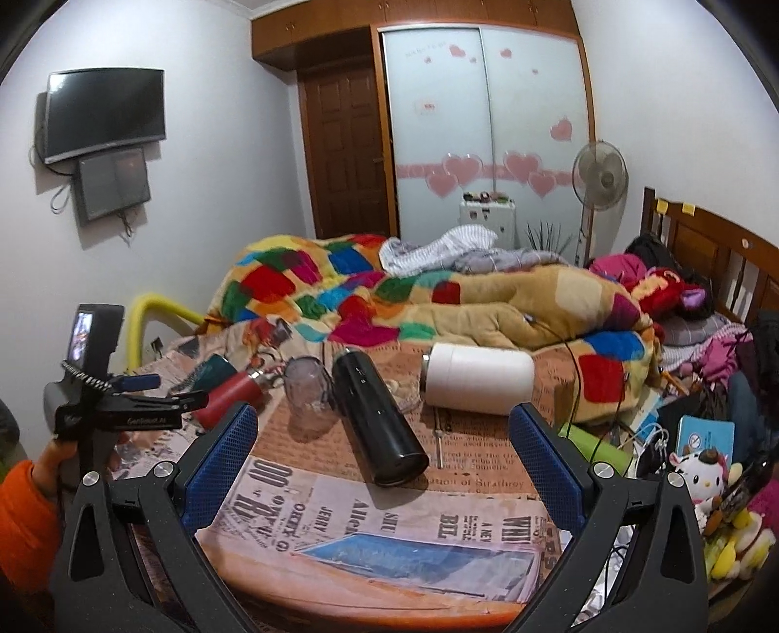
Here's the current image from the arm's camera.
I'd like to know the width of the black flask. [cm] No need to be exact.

6

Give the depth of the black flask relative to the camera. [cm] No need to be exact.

28

